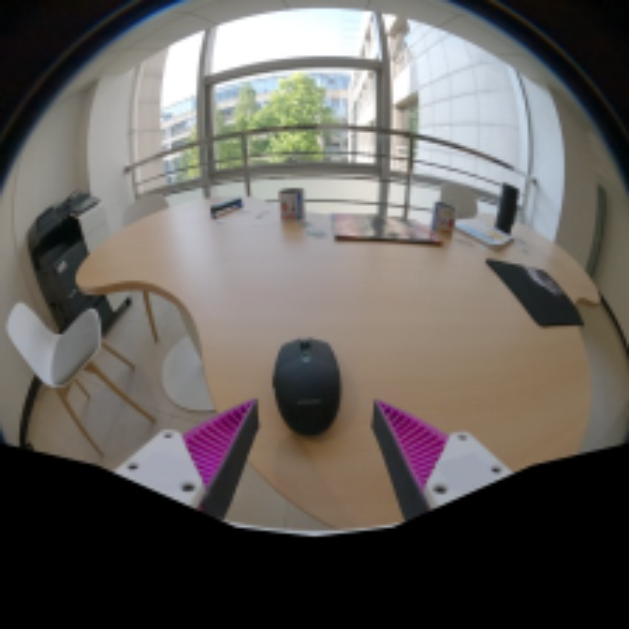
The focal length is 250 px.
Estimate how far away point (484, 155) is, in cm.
132.2
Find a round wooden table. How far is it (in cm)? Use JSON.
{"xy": [338, 296], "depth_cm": 37.2}
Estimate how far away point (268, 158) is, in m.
1.674
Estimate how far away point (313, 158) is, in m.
1.672
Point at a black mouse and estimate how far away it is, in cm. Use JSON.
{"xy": [307, 383], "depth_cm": 21.2}
